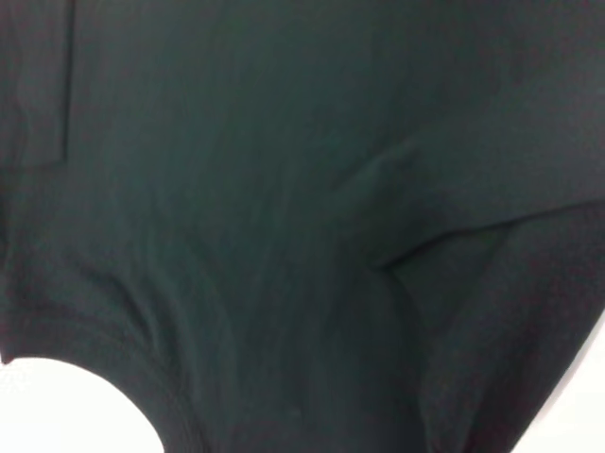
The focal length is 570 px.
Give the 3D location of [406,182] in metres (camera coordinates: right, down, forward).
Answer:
(0.046, -0.022, 0.271)

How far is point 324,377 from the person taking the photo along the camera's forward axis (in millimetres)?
277

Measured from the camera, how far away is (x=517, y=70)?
9.86 inches

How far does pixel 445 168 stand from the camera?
0.264m

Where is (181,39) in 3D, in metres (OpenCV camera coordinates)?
(-0.076, -0.113, 0.343)

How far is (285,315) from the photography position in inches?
11.48

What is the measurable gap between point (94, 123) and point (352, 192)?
0.647 feet

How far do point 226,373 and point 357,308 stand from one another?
81 millimetres

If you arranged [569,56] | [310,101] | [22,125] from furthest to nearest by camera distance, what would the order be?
[22,125], [310,101], [569,56]

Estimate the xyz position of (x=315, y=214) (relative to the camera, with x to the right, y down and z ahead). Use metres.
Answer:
(0.003, -0.007, 0.289)

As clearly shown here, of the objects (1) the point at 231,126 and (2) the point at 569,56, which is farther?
(1) the point at 231,126

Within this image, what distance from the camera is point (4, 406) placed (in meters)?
0.389

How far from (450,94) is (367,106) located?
4.0 cm

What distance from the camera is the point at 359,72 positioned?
28.2 cm

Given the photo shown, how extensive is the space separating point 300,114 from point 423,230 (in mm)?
88

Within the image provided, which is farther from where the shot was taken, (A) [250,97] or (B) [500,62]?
(A) [250,97]

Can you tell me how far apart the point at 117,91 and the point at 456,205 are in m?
0.231

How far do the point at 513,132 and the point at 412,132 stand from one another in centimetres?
4.5

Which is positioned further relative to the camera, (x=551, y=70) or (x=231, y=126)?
(x=231, y=126)

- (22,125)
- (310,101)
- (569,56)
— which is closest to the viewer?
(569,56)

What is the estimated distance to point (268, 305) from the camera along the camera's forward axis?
11.66 inches

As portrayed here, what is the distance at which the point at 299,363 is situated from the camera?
284 millimetres

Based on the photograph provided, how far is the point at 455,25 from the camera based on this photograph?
26.3 cm
